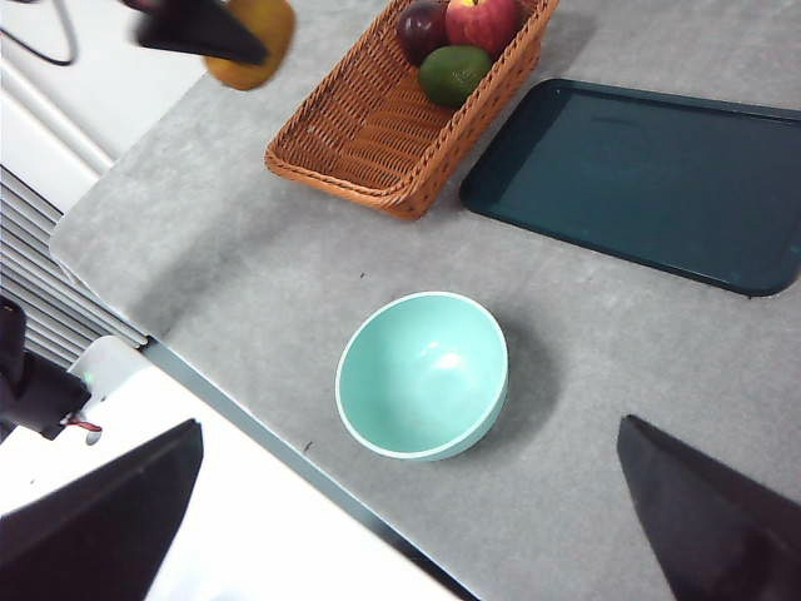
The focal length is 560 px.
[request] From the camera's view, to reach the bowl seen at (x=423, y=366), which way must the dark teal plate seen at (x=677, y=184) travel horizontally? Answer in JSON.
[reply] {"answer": "left"}
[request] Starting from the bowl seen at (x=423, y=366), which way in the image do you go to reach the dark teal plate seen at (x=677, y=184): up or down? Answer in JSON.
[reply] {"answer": "up"}
